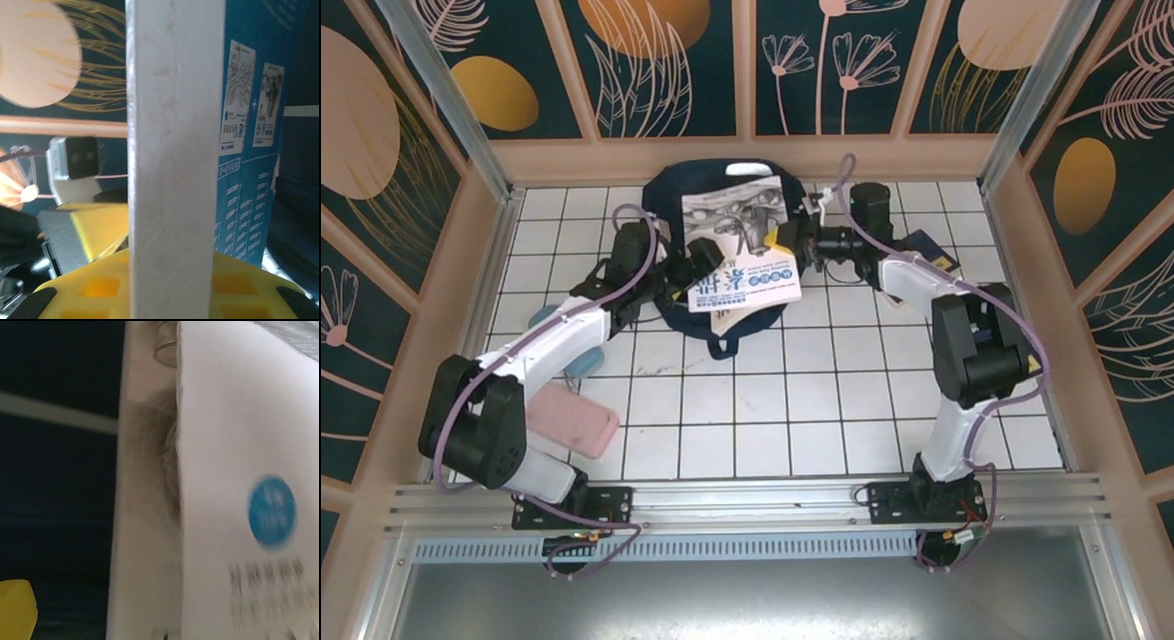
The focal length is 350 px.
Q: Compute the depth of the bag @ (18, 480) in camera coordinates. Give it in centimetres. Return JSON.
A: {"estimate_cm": 18.2}
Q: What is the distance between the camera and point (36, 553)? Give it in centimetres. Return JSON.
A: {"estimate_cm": 18.7}
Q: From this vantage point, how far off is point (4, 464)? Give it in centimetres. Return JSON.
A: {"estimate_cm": 17.8}
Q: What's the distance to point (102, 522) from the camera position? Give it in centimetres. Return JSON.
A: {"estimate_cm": 20.8}
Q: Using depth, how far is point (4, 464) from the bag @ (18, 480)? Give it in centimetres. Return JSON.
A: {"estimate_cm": 1.0}
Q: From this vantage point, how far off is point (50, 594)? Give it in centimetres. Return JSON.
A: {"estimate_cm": 19.1}
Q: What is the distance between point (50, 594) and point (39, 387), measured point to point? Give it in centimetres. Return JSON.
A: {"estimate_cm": 11.0}
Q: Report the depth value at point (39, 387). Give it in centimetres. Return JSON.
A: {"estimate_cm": 19.0}
